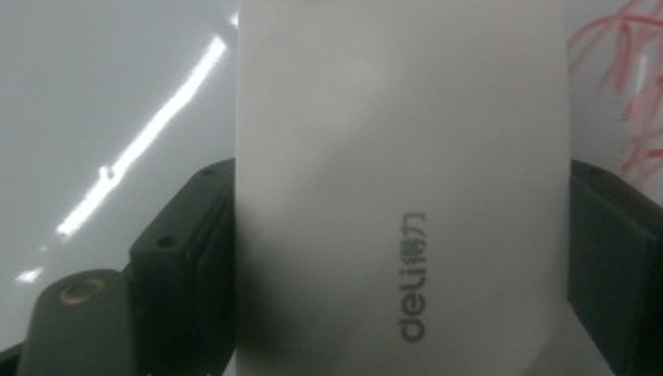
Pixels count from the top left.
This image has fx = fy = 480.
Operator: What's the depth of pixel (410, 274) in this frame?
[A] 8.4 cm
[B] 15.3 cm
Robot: A
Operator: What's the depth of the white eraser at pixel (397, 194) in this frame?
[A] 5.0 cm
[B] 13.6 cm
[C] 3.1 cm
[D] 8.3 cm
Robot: D
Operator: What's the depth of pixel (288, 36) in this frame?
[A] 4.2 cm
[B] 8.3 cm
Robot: B
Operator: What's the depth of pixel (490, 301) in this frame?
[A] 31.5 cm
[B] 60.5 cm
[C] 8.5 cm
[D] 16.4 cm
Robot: C
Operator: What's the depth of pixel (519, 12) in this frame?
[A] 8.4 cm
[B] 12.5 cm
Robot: A
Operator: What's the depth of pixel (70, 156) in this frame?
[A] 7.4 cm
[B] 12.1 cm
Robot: B
